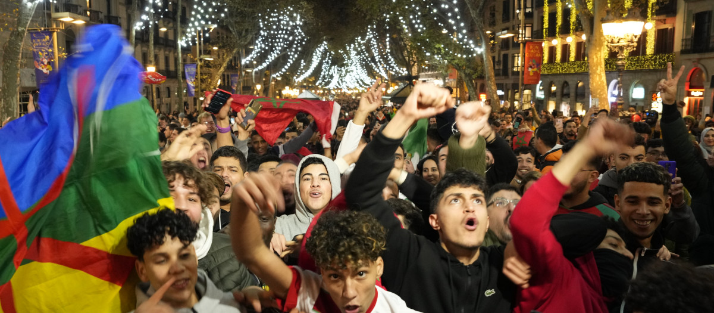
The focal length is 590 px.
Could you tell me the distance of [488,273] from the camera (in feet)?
9.18

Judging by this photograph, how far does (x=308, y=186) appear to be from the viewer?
4297mm

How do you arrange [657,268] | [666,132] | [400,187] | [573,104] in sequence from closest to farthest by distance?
1. [657,268]
2. [400,187]
3. [666,132]
4. [573,104]

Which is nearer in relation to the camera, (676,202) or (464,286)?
(464,286)

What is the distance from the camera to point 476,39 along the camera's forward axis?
130 ft

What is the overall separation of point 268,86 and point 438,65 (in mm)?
24667

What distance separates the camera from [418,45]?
32.7 meters

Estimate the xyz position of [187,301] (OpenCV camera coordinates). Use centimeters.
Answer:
(-74, 63, 260)

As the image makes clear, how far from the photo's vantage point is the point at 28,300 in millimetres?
2664

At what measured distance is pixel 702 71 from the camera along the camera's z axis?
2888cm

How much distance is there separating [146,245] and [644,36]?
37.5 meters

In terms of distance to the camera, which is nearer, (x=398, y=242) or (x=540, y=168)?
(x=398, y=242)

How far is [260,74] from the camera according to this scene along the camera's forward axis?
49.6 metres

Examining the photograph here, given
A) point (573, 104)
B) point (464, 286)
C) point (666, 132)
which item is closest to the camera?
point (464, 286)

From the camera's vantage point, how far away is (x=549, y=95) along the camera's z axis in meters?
47.3

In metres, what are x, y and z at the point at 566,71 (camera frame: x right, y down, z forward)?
(15.11, -6.15, 42.81)

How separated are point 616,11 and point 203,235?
14.6 metres

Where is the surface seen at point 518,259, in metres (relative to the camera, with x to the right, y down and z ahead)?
(0.71, 0.45, 2.59)

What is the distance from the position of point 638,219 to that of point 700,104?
29447 mm

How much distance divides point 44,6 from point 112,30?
29311 millimetres

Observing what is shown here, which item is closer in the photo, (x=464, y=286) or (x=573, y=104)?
(x=464, y=286)

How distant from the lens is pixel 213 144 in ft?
26.3

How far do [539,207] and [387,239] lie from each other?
2.45ft
